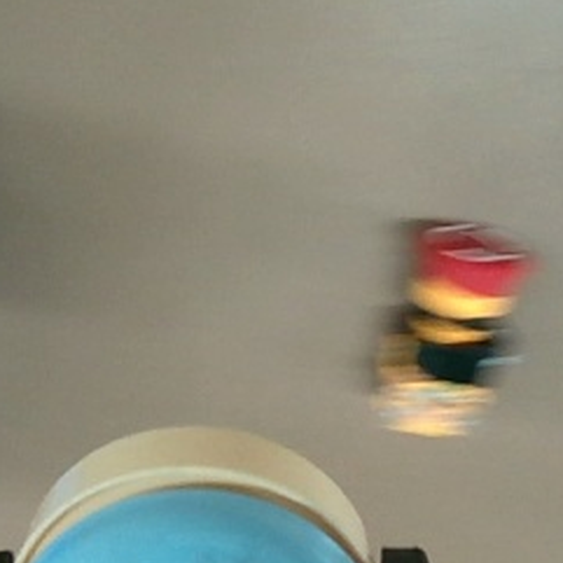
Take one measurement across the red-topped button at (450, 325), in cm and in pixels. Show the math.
True size ~ 8.1 cm
Edges: (425, 432), (475, 225)
Size in pixels = sqrt((475 - 425)**2 + (432 - 225)**2) = 213 px
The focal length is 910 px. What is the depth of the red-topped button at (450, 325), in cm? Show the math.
Distance from the camera = focal length * true size / size in pixels = 910 * 8.1 / 213 = 34.6 cm
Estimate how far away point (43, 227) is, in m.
0.346
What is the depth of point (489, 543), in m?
0.400
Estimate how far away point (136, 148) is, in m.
0.335
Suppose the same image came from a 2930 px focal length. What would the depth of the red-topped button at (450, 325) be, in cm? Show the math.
Distance from the camera = focal length * true size / size in pixels = 2930 * 8.1 / 213 = 111.4 cm
